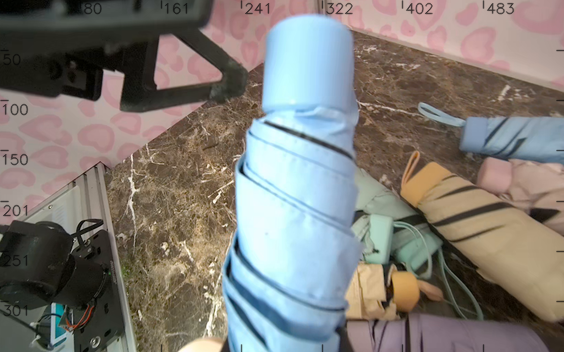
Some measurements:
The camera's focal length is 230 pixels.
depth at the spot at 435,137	15.0 inches
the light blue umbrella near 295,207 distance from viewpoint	2.4 inches
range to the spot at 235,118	21.0 inches
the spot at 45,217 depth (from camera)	19.8 inches
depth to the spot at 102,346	12.2 inches
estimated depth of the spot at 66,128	19.4 inches
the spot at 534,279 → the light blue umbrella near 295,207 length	10.5 inches
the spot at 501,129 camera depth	12.8 inches
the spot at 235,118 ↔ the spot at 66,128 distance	14.8 inches
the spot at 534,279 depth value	8.0 inches
